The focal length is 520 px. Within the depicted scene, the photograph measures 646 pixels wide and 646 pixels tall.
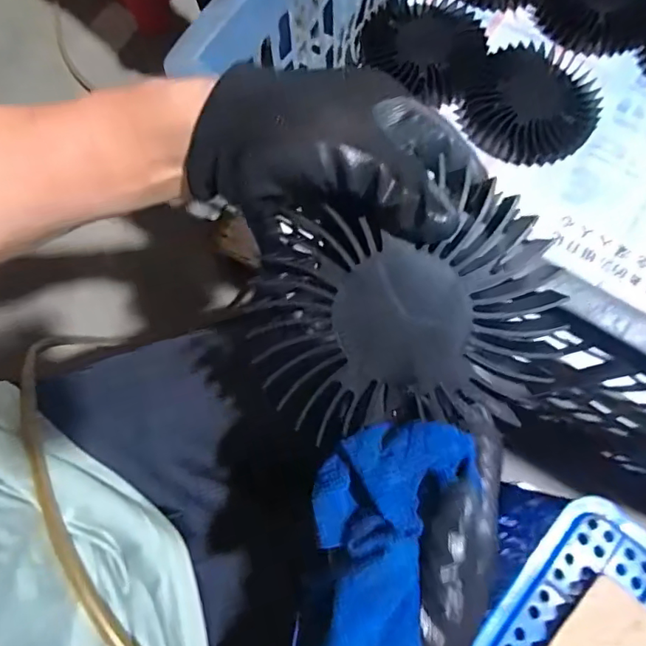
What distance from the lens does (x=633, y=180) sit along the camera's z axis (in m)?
0.61

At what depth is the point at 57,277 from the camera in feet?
2.95

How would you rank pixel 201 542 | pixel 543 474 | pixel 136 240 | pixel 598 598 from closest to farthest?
1. pixel 201 542
2. pixel 598 598
3. pixel 543 474
4. pixel 136 240

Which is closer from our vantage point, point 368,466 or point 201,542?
point 368,466

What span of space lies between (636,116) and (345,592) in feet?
2.17

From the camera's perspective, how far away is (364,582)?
243mm

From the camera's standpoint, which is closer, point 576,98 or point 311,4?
point 311,4

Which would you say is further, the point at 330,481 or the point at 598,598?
the point at 598,598

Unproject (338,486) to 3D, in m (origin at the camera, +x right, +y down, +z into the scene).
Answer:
(0.008, 0.083, 0.270)

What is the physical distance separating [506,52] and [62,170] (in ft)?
1.93

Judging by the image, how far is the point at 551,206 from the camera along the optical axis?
60.8cm

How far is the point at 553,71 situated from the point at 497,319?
1.712 ft

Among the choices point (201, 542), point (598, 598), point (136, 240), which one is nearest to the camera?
point (201, 542)

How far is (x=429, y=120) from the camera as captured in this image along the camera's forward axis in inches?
10.08

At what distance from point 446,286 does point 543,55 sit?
550mm

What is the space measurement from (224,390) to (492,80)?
0.50 meters

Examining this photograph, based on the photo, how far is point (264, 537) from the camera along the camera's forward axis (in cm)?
42.5

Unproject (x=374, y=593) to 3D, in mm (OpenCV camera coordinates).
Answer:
(24, 123, 241)

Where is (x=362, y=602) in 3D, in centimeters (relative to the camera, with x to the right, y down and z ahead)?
(1.8, 12.7, 24.1)

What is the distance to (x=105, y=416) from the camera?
42.6 centimetres

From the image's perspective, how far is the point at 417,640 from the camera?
0.24m

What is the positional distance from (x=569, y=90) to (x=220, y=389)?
542 millimetres

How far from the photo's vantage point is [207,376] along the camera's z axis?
1.398 feet
